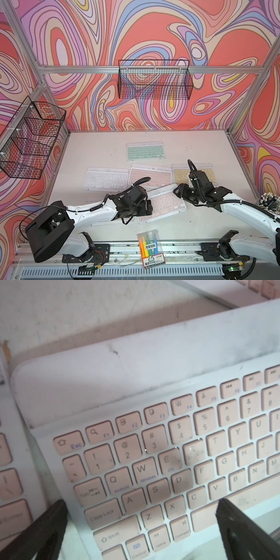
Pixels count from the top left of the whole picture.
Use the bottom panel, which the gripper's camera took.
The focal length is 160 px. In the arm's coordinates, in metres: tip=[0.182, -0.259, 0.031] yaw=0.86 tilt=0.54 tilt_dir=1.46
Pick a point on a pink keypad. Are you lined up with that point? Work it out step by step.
Pink keypad: at (183, 429)
Spot straight below the gripper: (137, 502)
Gap right in the image ≈ 0.029 m
Gap up in the image ≈ 0.042 m
Image right, in the arm's axes = (cos(yaw), sin(yaw)) = (cos(0.86), sin(0.86)) = (0.652, 0.758)
Image up, in the arm's axes = (-sin(yaw), cos(yaw)) = (-0.758, 0.652)
Move = gap right × image right + gap up × image up = 0.029 × (0.652, 0.758) + 0.042 × (-0.758, 0.652) = (-0.013, 0.049) m
Target = tip + move = (0.182, -0.259) + (-0.013, 0.049) = (0.169, -0.210) m
Length of the move = √((-0.013)² + 0.049²) = 0.051 m
Lined up (within 0.02 m)? 0.051 ≥ 0.02, so no
